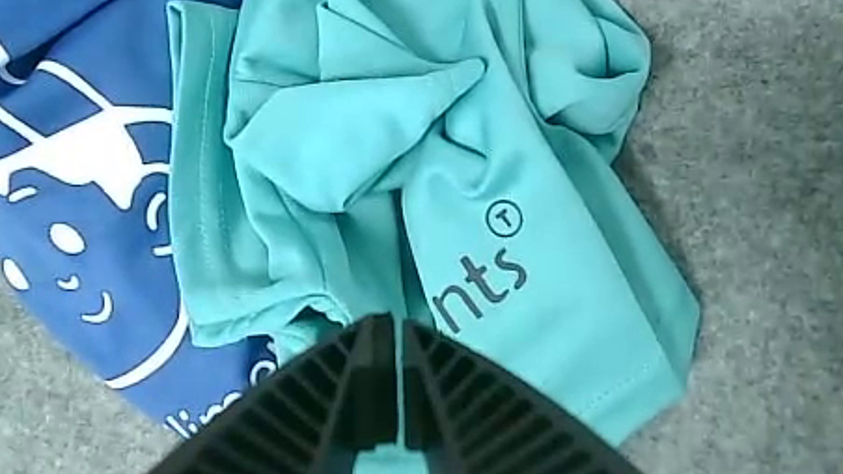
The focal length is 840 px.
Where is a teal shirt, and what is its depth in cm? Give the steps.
Position in the image: (403, 122)
Edge pixels: (176, 121), (629, 121)
Apparent size = 629 − 176 = 453 px
Real size ≈ 14.3 cm
Distance = focal length × real size / apparent size = 840 × 14.3 / 453 = 26.5 cm
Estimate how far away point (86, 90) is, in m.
0.25
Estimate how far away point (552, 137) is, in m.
0.25
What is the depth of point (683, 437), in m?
0.28
